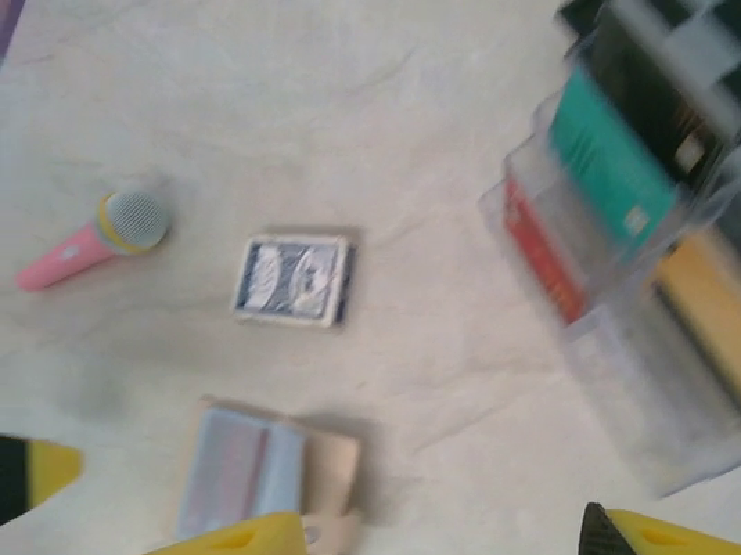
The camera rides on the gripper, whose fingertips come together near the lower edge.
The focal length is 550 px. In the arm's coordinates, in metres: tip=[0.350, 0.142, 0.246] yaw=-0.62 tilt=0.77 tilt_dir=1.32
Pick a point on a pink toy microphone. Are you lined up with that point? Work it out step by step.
Pink toy microphone: at (130, 224)
Spot straight below the gripper: (582, 488)
Offset right in the picture ≈ -0.336 m
Offset up in the picture ≈ 0.205 m
Picture right, in the arm's axes = (cos(yaw), sin(yaw)) = (cos(-0.62), sin(-0.62)) = (0.814, -0.581)
Picture up, in the arm's axes = (-sin(yaw), cos(yaw)) = (0.581, 0.814)
Move = offset right × picture right + offset up × picture up = -0.336 × (0.814, -0.581) + 0.205 × (0.581, 0.814) = (-0.154, 0.362) m
Target = tip + move = (0.350, 0.142) + (-0.154, 0.362) = (0.196, 0.504) m
Length of the move = √((-0.154)² + 0.362²) = 0.393 m
Lined up (within 0.02 m)? 0.393 ≥ 0.02, so no
